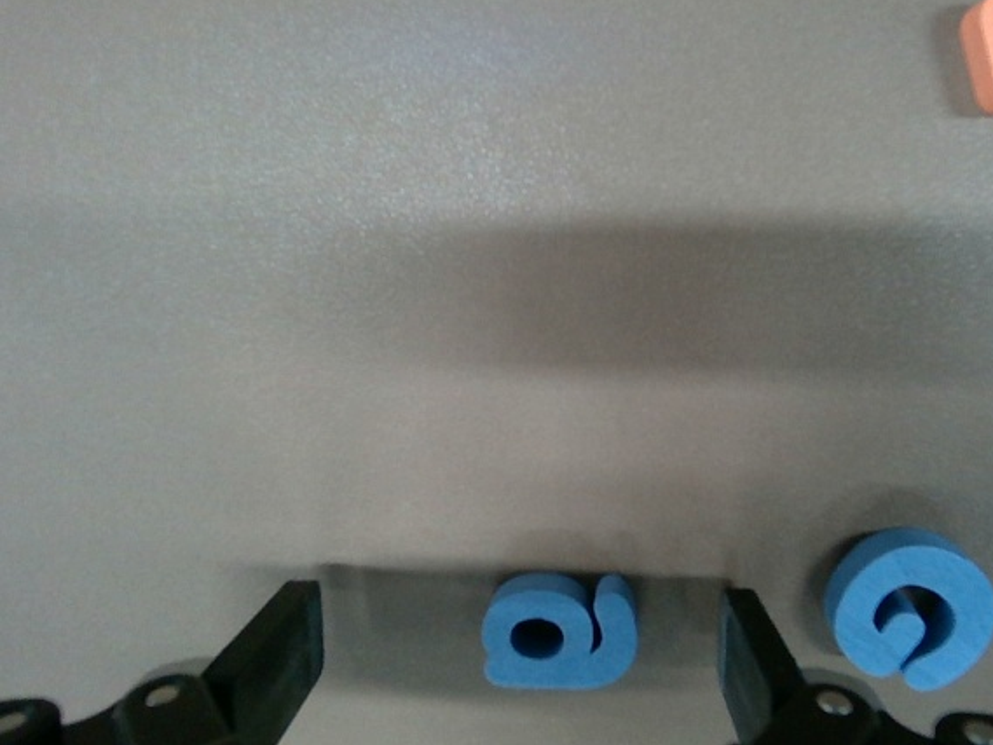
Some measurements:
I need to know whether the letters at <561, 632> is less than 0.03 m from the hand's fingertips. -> Yes.
